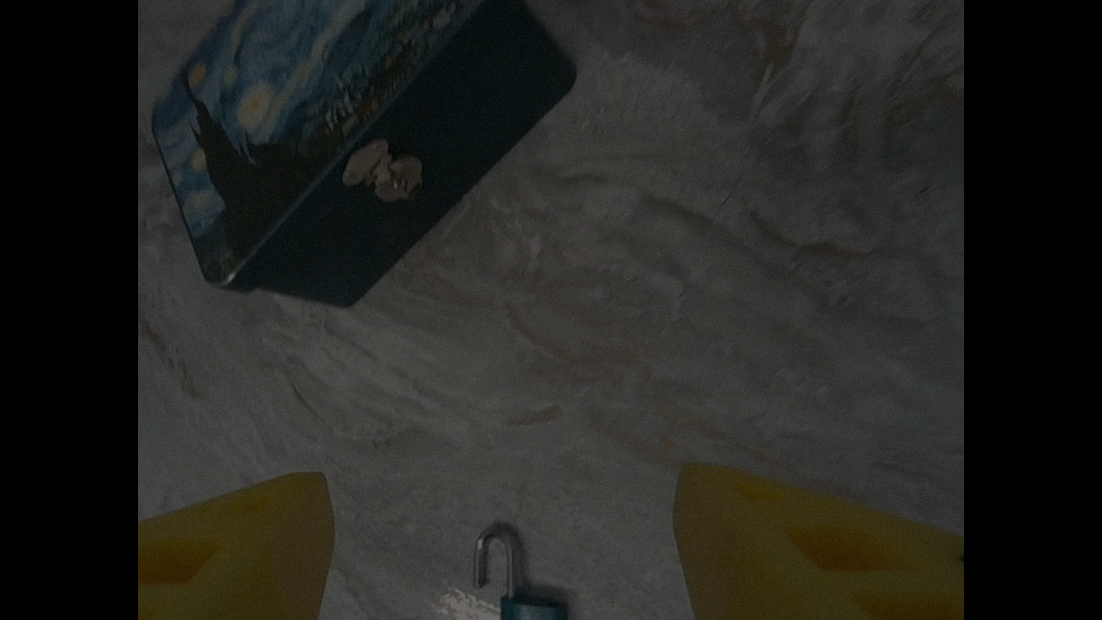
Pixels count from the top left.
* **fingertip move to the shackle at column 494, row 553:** Left: 0.0 inches, down: 5.2 inches, forward: 3.9 inches
